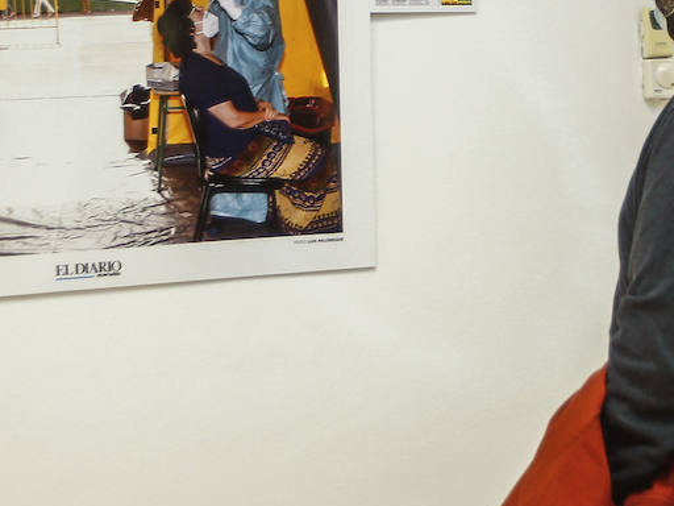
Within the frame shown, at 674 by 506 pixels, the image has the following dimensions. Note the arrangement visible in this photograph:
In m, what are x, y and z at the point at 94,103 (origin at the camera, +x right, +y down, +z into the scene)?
(-0.37, -0.23, 1.70)

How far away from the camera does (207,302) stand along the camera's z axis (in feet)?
5.78

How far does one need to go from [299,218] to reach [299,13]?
0.33 meters

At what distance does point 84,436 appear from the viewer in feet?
5.68

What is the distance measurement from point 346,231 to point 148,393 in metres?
0.40

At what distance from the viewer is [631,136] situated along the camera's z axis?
6.32 feet

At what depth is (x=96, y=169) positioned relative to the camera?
5.60 ft

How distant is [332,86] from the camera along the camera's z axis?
5.78ft

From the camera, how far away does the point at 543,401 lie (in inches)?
75.1

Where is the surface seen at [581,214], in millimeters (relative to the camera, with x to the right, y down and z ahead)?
(450, -71, 1909)

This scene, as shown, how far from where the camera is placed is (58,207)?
66.7 inches

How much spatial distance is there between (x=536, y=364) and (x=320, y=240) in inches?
18.2

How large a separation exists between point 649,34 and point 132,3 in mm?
914

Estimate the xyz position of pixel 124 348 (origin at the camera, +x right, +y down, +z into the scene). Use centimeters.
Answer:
(-32, 14, 174)

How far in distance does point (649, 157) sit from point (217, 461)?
0.93 m

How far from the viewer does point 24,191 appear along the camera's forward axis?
169 cm

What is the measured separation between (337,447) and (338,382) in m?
0.11

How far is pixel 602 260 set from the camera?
193 cm
